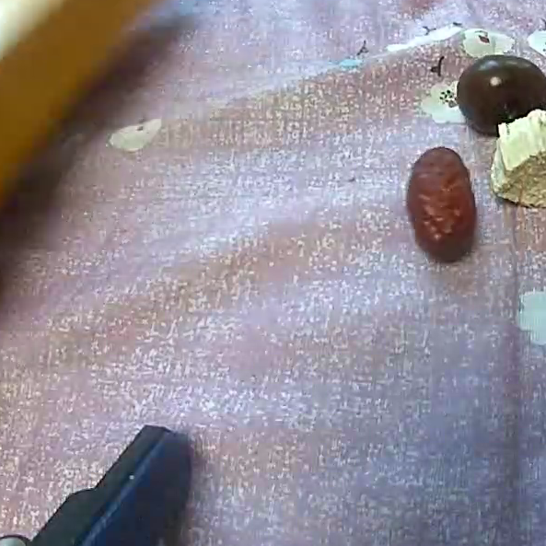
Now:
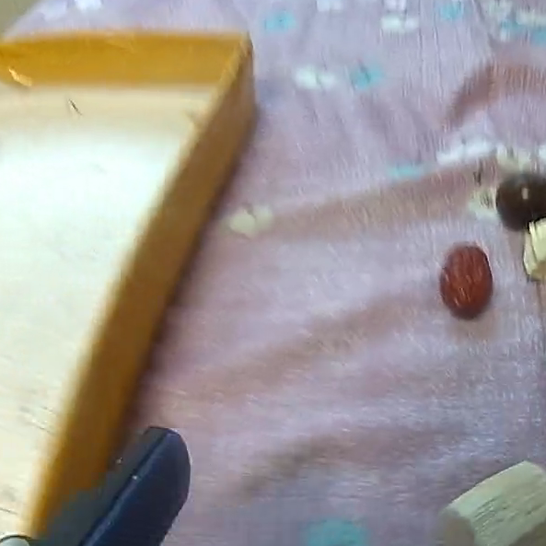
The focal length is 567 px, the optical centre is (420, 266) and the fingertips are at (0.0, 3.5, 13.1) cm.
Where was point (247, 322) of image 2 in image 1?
[103, 266]
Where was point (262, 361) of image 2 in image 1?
[109, 318]
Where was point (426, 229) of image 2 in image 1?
[361, 137]
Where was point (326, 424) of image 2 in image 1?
[180, 414]
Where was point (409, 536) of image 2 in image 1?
out of view
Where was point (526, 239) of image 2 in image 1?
[495, 145]
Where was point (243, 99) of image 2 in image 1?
out of view
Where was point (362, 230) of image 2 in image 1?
[274, 141]
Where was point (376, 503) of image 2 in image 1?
[235, 538]
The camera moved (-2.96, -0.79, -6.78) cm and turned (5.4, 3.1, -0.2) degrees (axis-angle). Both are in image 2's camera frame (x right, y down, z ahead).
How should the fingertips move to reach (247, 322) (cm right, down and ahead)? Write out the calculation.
Match in image 1: (103, 266)
Lens distortion: too large to triangulate
Depth ≈ 20.0 cm
Right of the camera ≈ -6.4 cm
Down from the camera ≈ 2.0 cm
Offset = (right, down, depth) − fingertips = (-6.4, 2.0, 20.0) − (0.0, 3.5, 13.1) = (-6.4, -1.5, 6.9) cm
Between the fingers? no
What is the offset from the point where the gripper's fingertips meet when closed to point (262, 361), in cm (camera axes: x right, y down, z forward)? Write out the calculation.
Match in image 1: (109, 318)
Lens distortion: too large to triangulate
Depth ≈ 19.0 cm
Right of the camera ≈ -5.5 cm
Down from the camera ≈ 3.3 cm
Offset = (right, down, depth) − fingertips = (-5.5, 3.3, 19.0) − (0.0, 3.5, 13.1) = (-5.5, -0.2, 5.9) cm
Between the fingers? no
